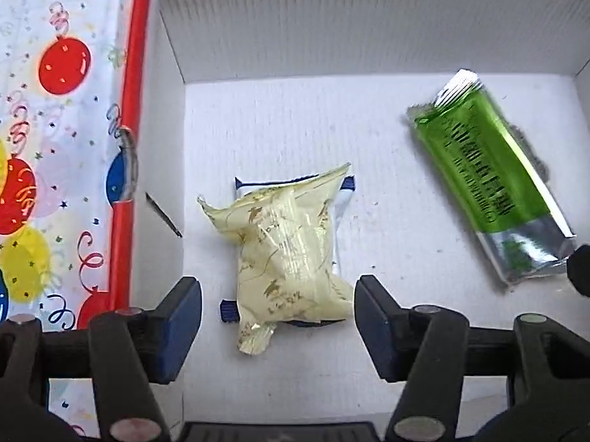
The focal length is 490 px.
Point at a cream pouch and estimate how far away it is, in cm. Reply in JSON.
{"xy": [287, 253], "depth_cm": 19.8}
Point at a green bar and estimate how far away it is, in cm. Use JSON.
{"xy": [488, 182], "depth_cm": 24.6}
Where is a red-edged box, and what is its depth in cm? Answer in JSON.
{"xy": [414, 26], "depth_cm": 25.9}
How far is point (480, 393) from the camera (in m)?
0.226
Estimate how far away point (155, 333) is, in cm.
10.3
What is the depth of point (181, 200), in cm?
26.8
